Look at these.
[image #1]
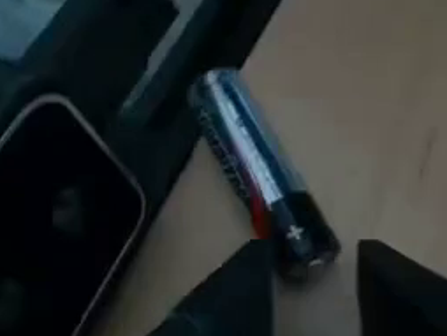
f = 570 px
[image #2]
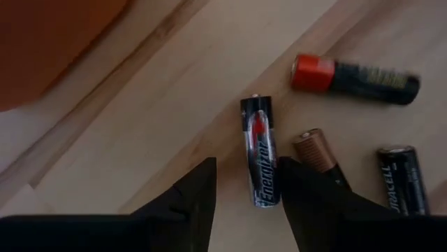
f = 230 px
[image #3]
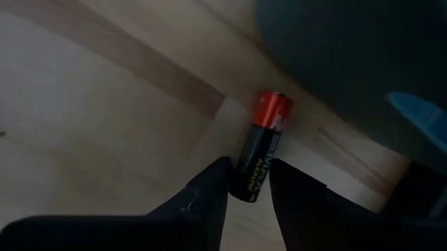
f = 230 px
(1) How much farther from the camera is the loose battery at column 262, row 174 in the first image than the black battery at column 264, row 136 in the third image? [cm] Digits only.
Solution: 2.5
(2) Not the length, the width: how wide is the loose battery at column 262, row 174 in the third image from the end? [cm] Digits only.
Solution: 1.2
